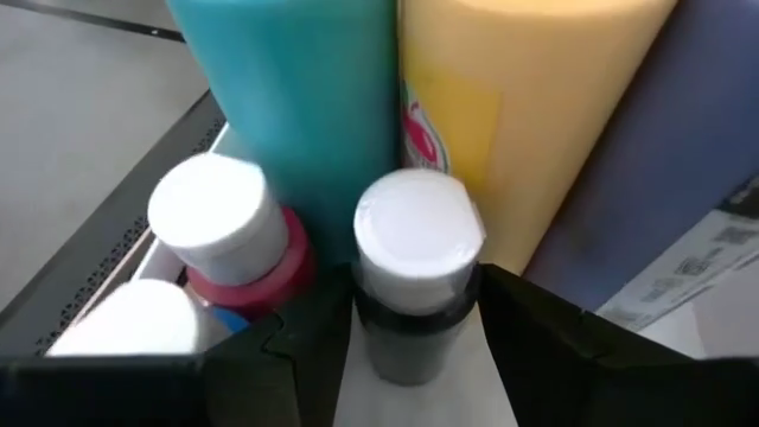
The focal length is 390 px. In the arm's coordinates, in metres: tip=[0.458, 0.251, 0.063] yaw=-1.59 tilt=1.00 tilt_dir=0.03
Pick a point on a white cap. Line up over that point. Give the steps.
White cap: pixel (418, 239)
Going straight down, the gripper lands at: (418, 283)
Error right in the image ≈ 0.000 m
Error up in the image ≈ -0.009 m, ignoring height (the point only appears above the landing spot because of the viewpoint)
Image right, in the arm's axes = (cos(yaw), sin(yaw)) = (cos(-1.59), sin(-1.59)) = (-0.019, -1.000)
Image up, in the arm's axes = (-sin(yaw), cos(yaw)) = (1.000, -0.019)
Move = error right · image right + error up · image up = 0.000 · (-0.019, -1.000) + (-0.009) · (1.000, -0.019) = (-0.009, 0.000) m
Goal = tip + move = (0.458, 0.251) + (-0.009, 0.000) = (0.449, 0.251) m
Length of the move = √((-0.009)² + 0.000²) = 0.009 m
Lined up before the move (within 0.02 m)? 0.009 < 0.02, so yes
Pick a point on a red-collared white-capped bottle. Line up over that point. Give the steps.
Red-collared white-capped bottle: pixel (219, 220)
Going straight down, the gripper lands at: (418, 283)
Error right in the image ≈ -0.041 m
Error up in the image ≈ -0.005 m, ignoring height (the point only appears above the landing spot because of the viewpoint)
Image right, in the arm's axes = (cos(yaw), sin(yaw)) = (cos(-1.59), sin(-1.59)) = (-0.019, -1.000)
Image up, in the arm's axes = (-sin(yaw), cos(yaw)) = (1.000, -0.019)
Move = error right · image right + error up · image up = -0.041 · (-0.019, -1.000) + (-0.005) · (1.000, -0.019) = (-0.004, 0.041) m
Goal = tip + move = (0.458, 0.251) + (-0.004, 0.041) = (0.454, 0.292) m
Length of the move = √((-0.004)² + 0.041²) = 0.041 m
Lined up before the move (within 0.02 m)? 0.041 ≥ 0.02, so no
